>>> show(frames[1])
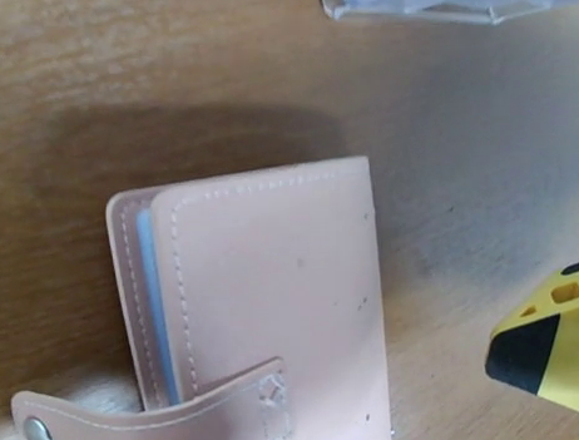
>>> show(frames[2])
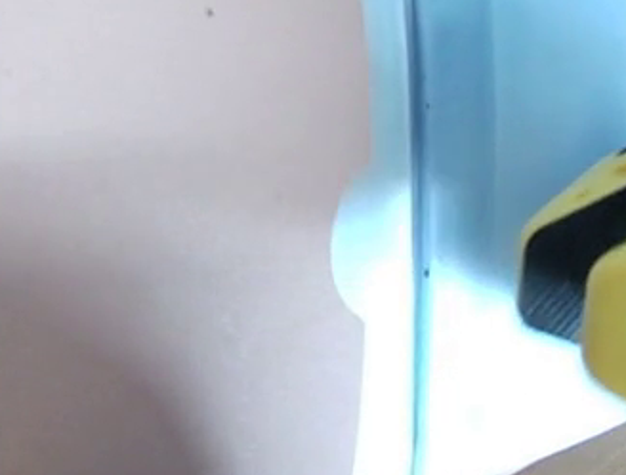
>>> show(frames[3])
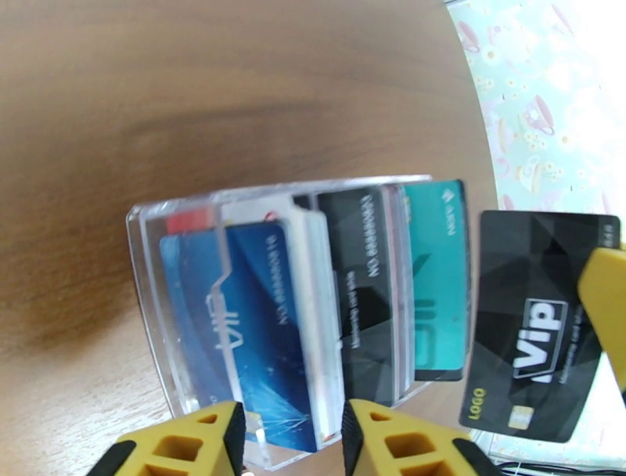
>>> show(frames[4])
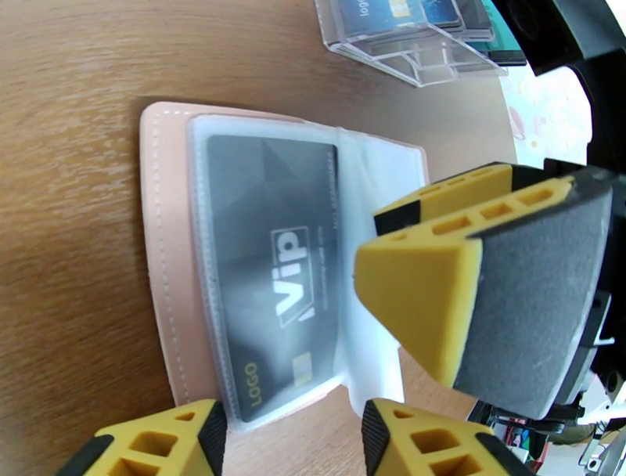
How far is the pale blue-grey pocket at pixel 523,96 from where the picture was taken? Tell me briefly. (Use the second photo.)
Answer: Looks like 14.2 cm.
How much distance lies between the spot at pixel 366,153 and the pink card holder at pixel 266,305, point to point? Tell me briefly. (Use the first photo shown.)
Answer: I'd say 6.4 cm.
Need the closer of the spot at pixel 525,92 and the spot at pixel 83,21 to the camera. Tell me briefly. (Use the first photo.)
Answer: the spot at pixel 83,21
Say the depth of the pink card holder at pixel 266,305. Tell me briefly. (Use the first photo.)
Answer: I'd estimate 12.7 cm.
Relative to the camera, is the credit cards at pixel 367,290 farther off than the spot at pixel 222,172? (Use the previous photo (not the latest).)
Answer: no
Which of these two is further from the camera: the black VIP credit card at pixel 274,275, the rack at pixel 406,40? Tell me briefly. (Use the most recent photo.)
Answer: The farther one is the rack.
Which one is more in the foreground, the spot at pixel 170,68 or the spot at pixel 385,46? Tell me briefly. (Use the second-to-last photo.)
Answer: The closer one is the spot at pixel 170,68.
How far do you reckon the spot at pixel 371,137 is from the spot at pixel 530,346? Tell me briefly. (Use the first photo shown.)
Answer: They're about 8.2 cm apart.
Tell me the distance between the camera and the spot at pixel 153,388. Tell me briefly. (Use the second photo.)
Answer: 10.0 cm from the camera.
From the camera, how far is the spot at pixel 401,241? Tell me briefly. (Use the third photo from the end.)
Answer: Looks like 12.6 cm.
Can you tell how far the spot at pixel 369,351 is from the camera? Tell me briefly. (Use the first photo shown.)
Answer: 15.3 cm or so.
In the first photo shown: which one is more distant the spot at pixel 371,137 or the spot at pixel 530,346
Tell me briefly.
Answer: The spot at pixel 371,137 is farther.
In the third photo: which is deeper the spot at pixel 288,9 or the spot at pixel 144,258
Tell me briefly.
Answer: The spot at pixel 288,9, by depth.
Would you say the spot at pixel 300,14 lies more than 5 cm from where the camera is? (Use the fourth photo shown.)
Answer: yes
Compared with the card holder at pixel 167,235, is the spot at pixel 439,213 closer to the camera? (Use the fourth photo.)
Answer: no
